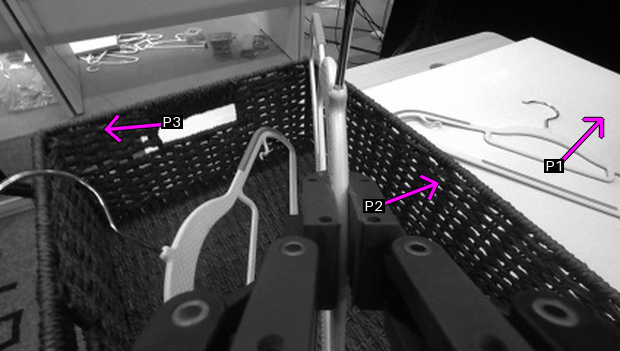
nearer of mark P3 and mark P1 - mark P3
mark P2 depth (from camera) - 0.252 m
